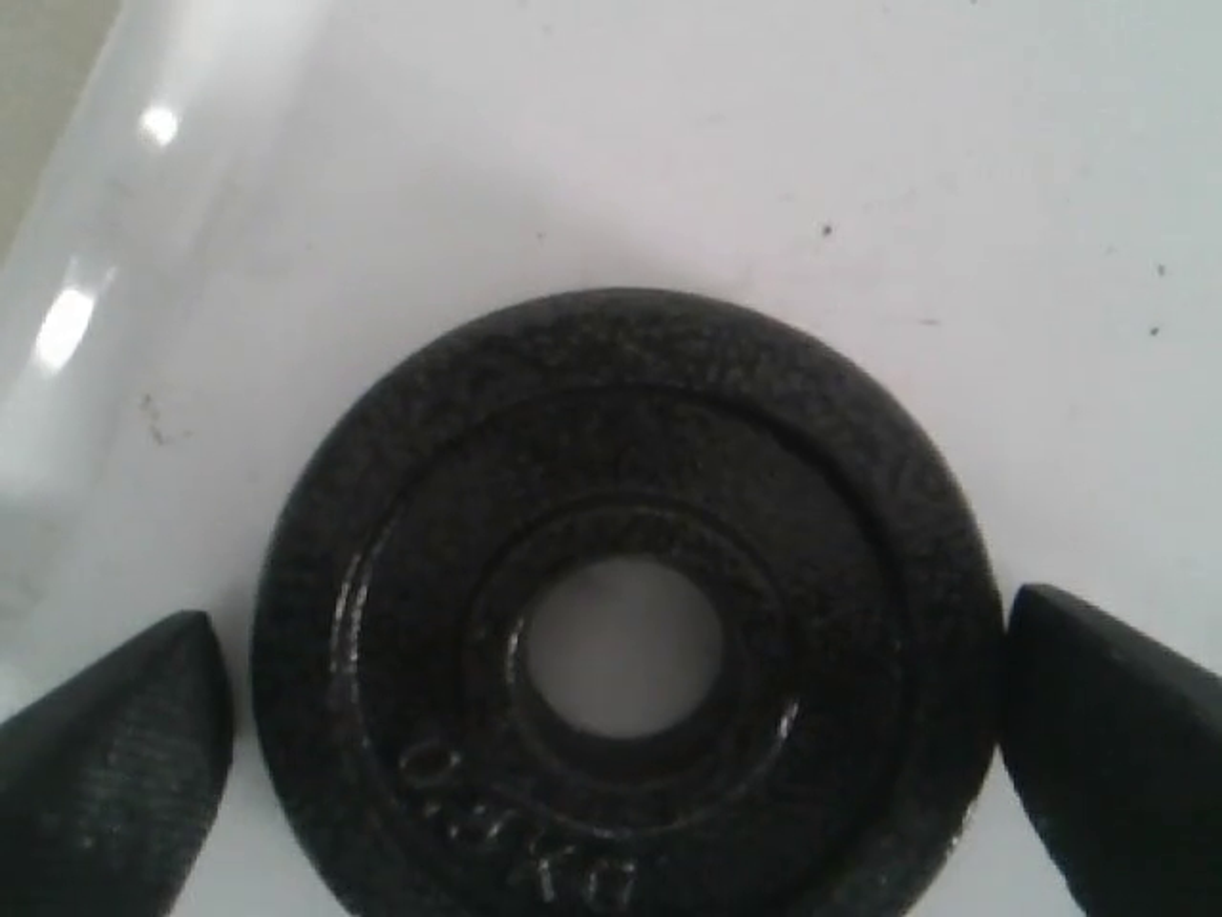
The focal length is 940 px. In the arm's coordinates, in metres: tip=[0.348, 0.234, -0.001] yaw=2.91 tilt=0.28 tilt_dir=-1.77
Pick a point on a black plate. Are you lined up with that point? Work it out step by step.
Black plate: at (631, 430)
Going straight down, the gripper lands at: (603, 655)
Error right in the picture ≈ 0.003 m
Error up in the picture ≈ 0.031 m
Picture right, in the arm's axes = (cos(yaw), sin(yaw)) = (cos(2.91), sin(2.91)) = (-0.973, 0.230)
Picture up, in the arm's axes = (-sin(yaw), cos(yaw)) = (-0.230, -0.973)
Move = error right × picture right + error up × picture up = 0.003 × (-0.973, 0.230) + 0.031 × (-0.230, -0.973) = (-0.010, -0.029) m
Target = tip + move = (0.348, 0.234) + (-0.010, -0.029) = (0.338, 0.205) m
Length of the move = √((-0.010)² + (-0.029)²) = 0.031 m
Lined up (within 0.02 m)? 0.031 ≥ 0.02, so no
